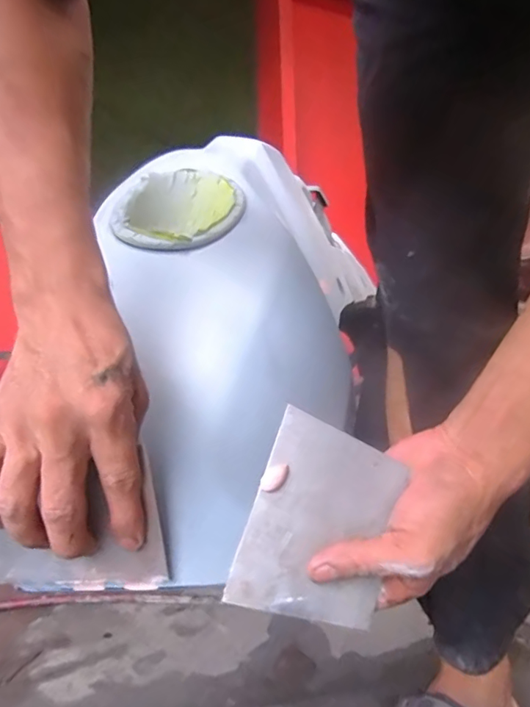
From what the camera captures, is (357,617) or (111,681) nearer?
(357,617)

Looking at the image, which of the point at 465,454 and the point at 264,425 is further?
the point at 264,425

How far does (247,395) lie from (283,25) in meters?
2.67

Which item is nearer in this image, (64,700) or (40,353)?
(40,353)

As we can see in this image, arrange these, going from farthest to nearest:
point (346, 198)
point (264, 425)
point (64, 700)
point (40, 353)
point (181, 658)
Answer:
point (346, 198), point (181, 658), point (64, 700), point (264, 425), point (40, 353)

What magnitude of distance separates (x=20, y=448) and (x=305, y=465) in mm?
167

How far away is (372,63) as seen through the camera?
420 millimetres

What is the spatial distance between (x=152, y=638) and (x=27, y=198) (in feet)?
2.11

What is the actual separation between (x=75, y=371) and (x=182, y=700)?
1.694ft

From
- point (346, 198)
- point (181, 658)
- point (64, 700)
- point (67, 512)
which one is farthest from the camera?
point (346, 198)

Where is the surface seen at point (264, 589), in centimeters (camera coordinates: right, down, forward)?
(0.0, 14.2, 30.2)

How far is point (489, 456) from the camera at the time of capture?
0.29 m

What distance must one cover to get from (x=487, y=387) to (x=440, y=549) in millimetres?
101

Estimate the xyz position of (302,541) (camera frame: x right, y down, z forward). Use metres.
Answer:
(0.023, 0.116, 0.310)

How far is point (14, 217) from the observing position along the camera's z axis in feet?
1.02

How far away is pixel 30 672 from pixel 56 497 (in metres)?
0.54

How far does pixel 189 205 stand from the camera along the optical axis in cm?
58.4

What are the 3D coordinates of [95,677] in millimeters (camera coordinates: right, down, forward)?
(-214, 408, 632)

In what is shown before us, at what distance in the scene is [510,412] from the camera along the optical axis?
29.4cm

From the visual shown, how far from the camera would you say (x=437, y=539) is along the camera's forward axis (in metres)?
0.28

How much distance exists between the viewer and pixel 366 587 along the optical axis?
306mm

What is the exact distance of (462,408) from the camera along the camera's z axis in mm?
320

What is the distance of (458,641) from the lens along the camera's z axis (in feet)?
1.56
